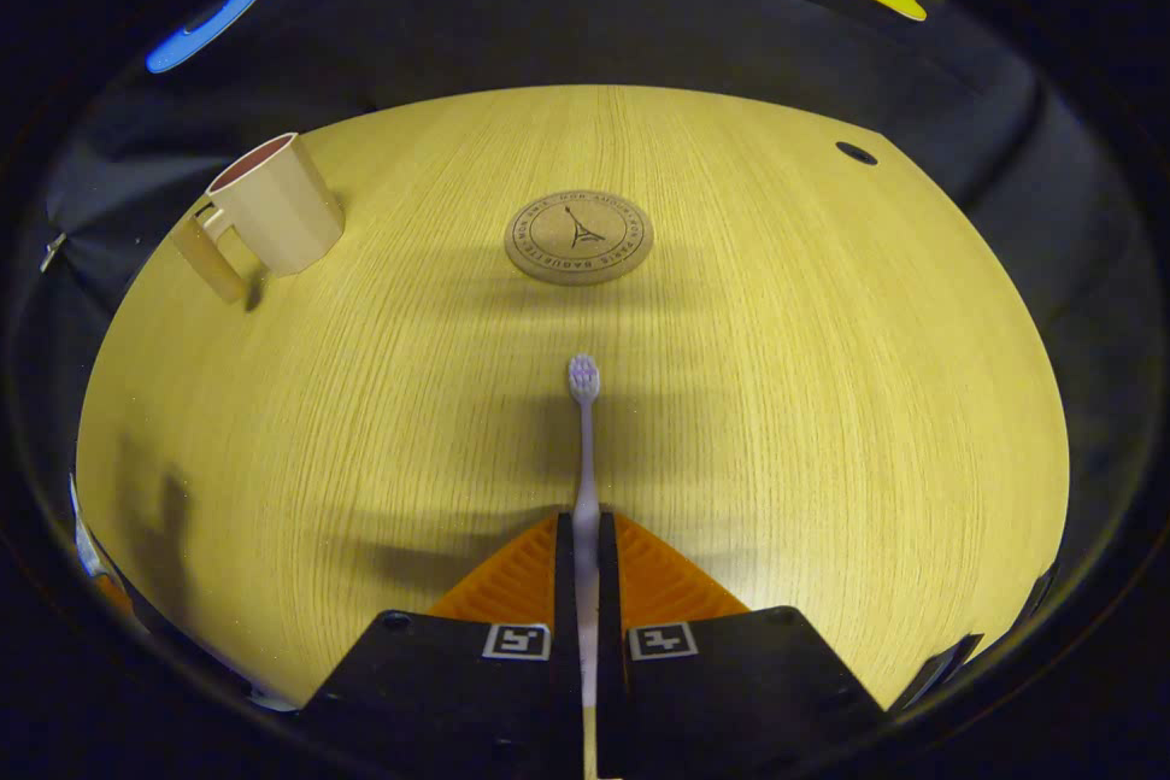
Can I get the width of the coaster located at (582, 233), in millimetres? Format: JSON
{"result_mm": 91}

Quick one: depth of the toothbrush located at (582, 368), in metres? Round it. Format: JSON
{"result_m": 0.18}

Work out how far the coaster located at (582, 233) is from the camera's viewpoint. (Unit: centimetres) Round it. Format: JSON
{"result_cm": 23}

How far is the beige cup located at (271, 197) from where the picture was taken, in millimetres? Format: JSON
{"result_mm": 169}

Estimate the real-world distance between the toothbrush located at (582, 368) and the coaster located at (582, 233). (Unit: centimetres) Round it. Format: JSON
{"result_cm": 11}

